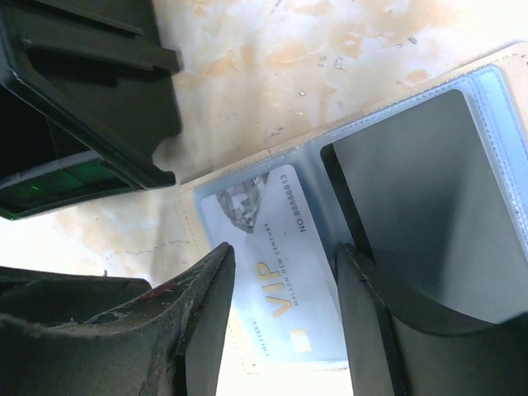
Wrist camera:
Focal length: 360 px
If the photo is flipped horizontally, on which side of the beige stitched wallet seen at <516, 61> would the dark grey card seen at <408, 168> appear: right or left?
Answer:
right
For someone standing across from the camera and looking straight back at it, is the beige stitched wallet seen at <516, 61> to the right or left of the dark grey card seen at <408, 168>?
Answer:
left
